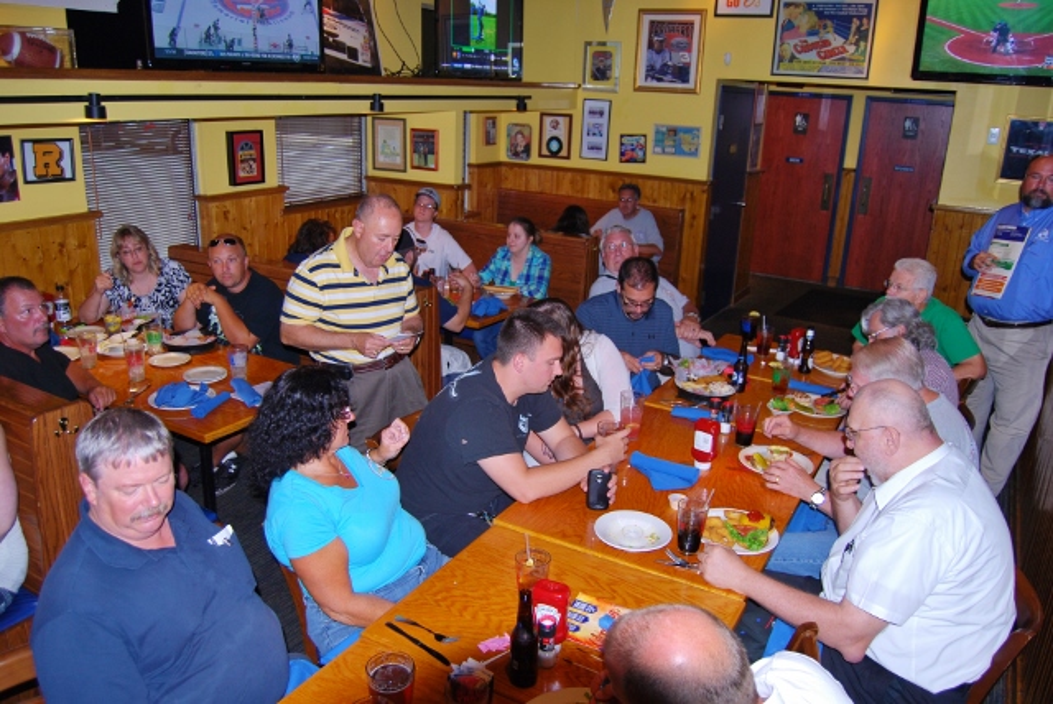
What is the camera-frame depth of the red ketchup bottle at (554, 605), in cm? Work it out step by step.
Opposite edges: (562, 582), (557, 642)
Real size across the line of sight ≈ 14.4 cm
Size in pixels = √((562 − 557)² + (642 − 582)²) = 60 px
Focal length ≈ 790 px
Depth = focal length × real size / size in pixels = 790 × 14.4 / 60 = 189.6 cm
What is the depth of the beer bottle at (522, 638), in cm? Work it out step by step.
Opposite edges: (522, 588), (522, 688)
Real size across the line of sight ≈ 22.6 cm
Size in pixels = 688 − 588 = 100 px
Depth = focal length × real size / size in pixels = 790 × 22.6 / 100 = 178.5 cm
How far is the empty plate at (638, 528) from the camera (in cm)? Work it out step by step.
Opposite edges: (593, 525), (672, 537)
Real size across the line of sight ≈ 23.4 cm
Size in pixels = √((672 − 593)² + (537 − 525)²) = 80 px
Depth = focal length × real size / size in pixels = 790 × 23.4 / 80 = 231.1 cm
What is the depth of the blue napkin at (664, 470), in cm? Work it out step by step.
Opposite edges: (629, 461), (698, 479)
Real size across the line of sight ≈ 25.5 cm
Size in pixels = √((698 − 629)² + (479 − 461)²) = 71 px
Depth = focal length × real size / size in pixels = 790 × 25.5 / 71 = 283.7 cm
